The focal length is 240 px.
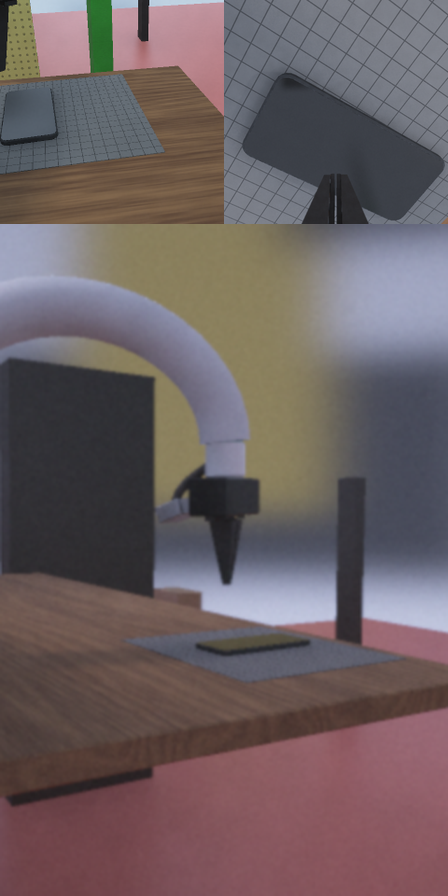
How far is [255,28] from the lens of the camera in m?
0.17

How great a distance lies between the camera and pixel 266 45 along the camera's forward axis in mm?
169

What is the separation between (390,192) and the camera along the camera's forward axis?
0.21m

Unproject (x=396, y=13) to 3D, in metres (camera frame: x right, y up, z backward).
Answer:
(0.041, 0.067, -0.165)

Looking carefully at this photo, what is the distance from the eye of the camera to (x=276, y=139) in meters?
0.19

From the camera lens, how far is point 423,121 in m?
0.20

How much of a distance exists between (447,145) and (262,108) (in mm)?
153

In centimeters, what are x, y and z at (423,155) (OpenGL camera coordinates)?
(7.1, -3.6, -19.8)

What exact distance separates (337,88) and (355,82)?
0.01m

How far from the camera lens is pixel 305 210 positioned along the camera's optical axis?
223mm

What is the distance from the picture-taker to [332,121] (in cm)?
18.3

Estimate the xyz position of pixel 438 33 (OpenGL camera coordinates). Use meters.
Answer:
(0.072, 0.056, -0.171)

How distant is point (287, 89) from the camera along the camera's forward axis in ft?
0.57

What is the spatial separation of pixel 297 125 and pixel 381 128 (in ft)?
0.21

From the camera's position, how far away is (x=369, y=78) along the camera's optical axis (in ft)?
0.59
